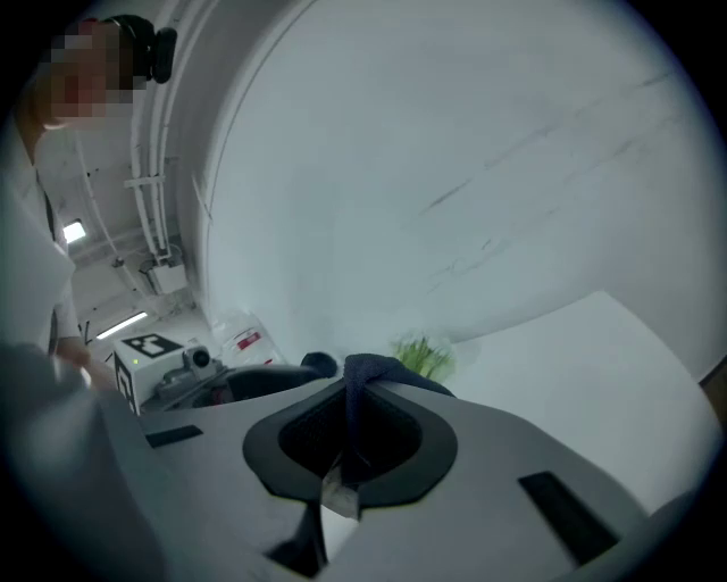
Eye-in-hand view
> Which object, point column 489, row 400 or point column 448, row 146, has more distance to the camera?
point column 448, row 146
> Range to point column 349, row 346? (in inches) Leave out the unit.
25.1
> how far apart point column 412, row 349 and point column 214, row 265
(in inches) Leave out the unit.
75.2
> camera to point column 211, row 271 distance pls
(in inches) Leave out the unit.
59.1
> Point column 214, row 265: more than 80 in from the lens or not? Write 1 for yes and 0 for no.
0
